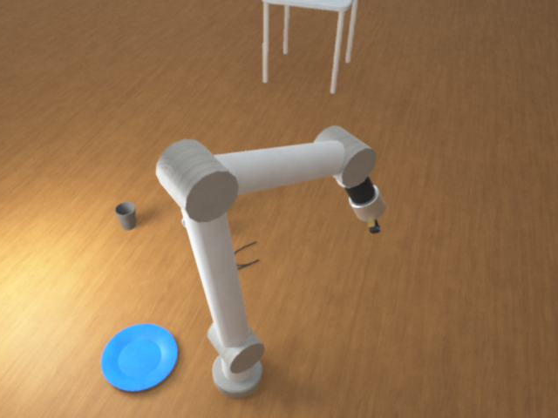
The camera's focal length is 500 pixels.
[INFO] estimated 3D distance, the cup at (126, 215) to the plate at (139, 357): 0.56 m
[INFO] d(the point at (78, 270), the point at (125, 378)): 0.49 m
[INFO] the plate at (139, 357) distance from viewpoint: 1.46 m
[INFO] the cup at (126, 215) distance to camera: 1.80 m
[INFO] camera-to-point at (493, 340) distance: 1.56 m
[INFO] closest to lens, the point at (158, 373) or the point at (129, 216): The point at (158, 373)
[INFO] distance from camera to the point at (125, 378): 1.41 m
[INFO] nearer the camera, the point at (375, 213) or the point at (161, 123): The point at (375, 213)
